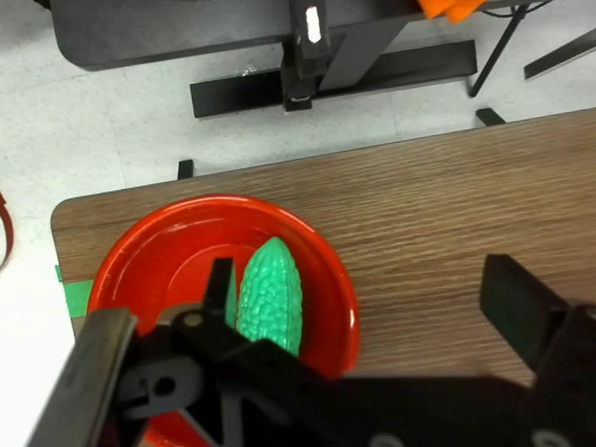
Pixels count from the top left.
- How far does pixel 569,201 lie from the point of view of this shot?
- 332 mm
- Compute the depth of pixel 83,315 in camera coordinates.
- 314 mm
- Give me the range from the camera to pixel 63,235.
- 309 mm
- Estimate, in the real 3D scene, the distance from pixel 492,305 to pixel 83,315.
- 270 mm
